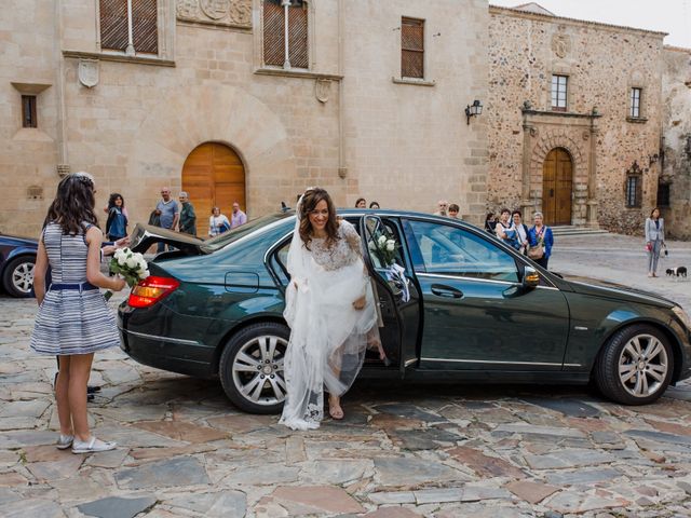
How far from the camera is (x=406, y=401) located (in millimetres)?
6137

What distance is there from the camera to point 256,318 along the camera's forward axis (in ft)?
18.4

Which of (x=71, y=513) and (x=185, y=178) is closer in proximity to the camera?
(x=71, y=513)

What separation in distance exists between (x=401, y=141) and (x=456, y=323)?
15.4 metres

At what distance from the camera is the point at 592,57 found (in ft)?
106

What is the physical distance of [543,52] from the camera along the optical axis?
3073 cm

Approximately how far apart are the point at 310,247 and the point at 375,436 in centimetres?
148

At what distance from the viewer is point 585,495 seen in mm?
4297

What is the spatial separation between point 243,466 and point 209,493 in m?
0.46

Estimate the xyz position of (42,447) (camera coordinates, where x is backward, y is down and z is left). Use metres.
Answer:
(-4.90, 1.27, 2.04)

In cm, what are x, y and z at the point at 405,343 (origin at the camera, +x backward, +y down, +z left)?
(-578, 67, -48)

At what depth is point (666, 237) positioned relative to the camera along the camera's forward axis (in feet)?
117

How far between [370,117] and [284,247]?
48.7 ft

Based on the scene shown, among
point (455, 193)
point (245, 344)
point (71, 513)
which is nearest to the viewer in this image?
point (71, 513)

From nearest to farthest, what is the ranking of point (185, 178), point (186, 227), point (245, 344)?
point (245, 344) → point (186, 227) → point (185, 178)

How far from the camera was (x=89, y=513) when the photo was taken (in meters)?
3.88

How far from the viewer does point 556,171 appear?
3197 centimetres

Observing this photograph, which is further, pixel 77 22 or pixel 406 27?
pixel 406 27

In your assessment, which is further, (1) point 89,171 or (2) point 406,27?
(2) point 406,27

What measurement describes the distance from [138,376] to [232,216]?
10.3 meters

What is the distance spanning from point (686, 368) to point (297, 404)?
11.5ft

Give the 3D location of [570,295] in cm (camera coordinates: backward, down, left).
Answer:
(-618, 31, -191)

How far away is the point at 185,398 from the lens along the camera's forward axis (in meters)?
6.12
